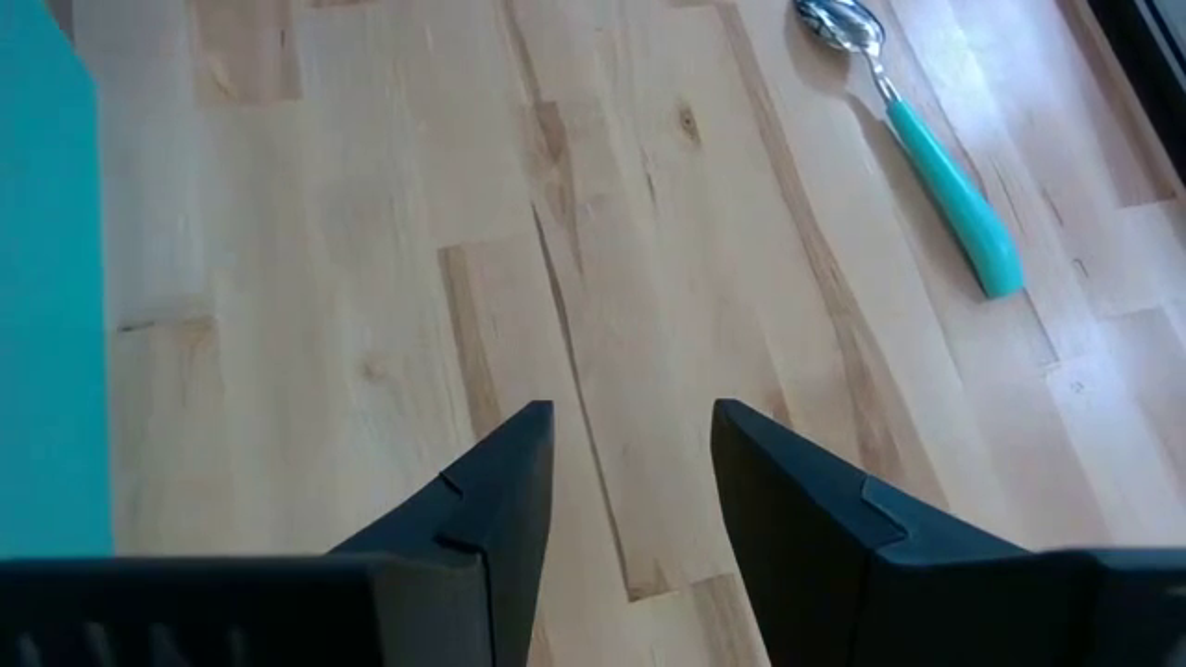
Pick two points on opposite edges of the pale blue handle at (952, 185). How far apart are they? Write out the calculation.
True size ≈ 10.2 cm
Opposite edges: (910, 108), (1012, 291)
Size in pixels = √((1012 − 910)² + (291 − 108)²) = 210 px
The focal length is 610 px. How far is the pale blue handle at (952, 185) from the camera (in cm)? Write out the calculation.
Depth = focal length × true size ÷ size in pixels = 610 × 10.2 ÷ 210 = 29.6 cm
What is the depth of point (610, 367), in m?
0.251
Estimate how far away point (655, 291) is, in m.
0.263
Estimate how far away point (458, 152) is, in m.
0.266
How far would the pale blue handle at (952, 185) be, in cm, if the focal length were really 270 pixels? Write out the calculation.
Depth = focal length × true size ÷ size in pixels = 270 × 10.2 ÷ 210 = 13.1 cm
